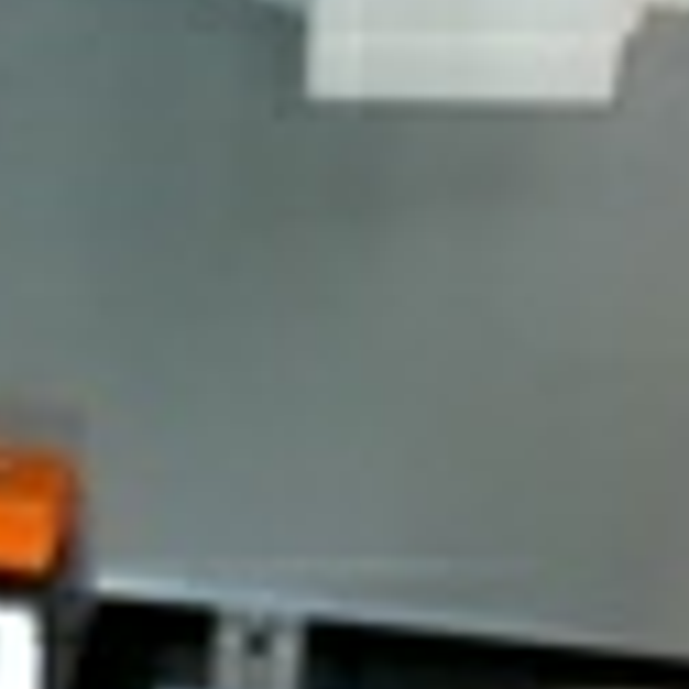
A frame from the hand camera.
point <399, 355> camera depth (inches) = 10.9
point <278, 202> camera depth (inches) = 10.5
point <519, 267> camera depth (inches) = 10.6
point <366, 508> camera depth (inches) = 11.4
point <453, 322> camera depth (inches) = 10.8
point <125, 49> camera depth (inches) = 10.2
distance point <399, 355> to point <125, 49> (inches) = 2.6
